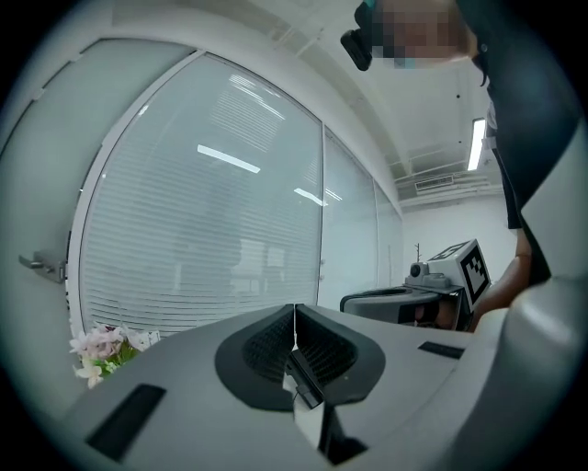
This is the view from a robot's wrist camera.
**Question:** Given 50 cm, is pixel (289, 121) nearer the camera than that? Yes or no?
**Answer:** No.

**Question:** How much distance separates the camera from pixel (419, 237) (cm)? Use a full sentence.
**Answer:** The camera sees pixel (419, 237) at a depth of 261 cm.

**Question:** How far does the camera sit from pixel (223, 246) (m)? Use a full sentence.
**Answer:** Relative to the camera, pixel (223, 246) sits at a depth of 0.49 m.

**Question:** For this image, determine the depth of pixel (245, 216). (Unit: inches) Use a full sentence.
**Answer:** Pixel (245, 216) is at a depth of 22 in.

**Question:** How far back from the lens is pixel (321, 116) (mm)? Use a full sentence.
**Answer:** Looking through the camera, pixel (321, 116) is about 996 mm away.

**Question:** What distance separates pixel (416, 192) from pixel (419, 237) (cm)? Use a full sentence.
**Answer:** A straight line from pixel (416, 192) to pixel (419, 237) would be 104 cm long.

